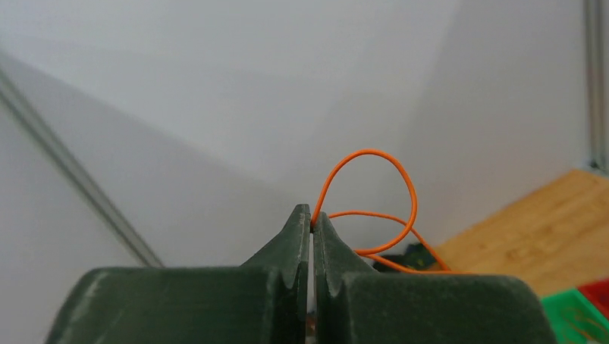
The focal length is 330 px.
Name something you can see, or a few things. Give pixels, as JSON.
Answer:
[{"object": "thin orange cable", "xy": [369, 213]}]

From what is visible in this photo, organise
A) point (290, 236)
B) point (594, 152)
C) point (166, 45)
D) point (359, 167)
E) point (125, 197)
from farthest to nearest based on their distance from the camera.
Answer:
point (594, 152)
point (359, 167)
point (125, 197)
point (166, 45)
point (290, 236)

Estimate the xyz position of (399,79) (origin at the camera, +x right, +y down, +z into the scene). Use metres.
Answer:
(0.216, -0.211, 0.737)

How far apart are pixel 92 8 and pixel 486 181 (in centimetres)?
97.9

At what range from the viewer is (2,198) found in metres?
0.603

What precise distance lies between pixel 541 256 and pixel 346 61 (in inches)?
25.67

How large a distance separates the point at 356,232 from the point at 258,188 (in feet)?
0.942

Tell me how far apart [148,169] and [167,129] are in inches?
3.68

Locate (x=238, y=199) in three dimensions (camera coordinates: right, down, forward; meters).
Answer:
(-0.149, 0.063, 0.750)

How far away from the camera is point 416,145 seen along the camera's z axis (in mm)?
806

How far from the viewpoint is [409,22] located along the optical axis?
69.8 centimetres

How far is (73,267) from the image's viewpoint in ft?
2.179

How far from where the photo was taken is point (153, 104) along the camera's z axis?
643mm

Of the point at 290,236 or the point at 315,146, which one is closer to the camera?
the point at 290,236

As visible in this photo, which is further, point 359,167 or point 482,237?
point 482,237

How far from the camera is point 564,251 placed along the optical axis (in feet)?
2.441

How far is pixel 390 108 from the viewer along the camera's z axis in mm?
758

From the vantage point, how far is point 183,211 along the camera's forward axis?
0.730 m
